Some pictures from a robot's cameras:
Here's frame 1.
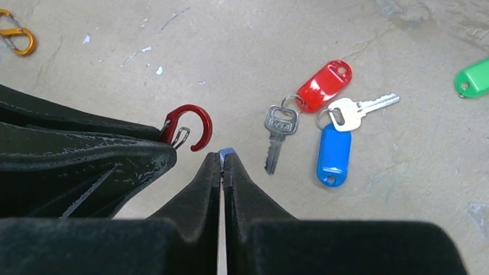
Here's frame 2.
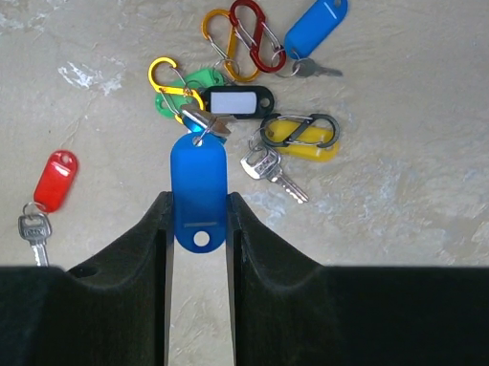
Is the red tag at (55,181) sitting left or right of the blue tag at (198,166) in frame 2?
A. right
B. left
B
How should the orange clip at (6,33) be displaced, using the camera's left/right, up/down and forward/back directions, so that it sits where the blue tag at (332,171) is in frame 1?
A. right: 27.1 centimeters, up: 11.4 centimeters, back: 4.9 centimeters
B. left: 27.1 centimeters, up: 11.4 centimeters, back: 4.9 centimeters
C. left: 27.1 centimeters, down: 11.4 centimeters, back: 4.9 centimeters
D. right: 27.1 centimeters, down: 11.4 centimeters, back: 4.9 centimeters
D
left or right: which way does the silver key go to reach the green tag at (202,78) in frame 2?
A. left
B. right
B
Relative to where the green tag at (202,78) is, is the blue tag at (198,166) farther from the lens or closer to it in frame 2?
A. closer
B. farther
A
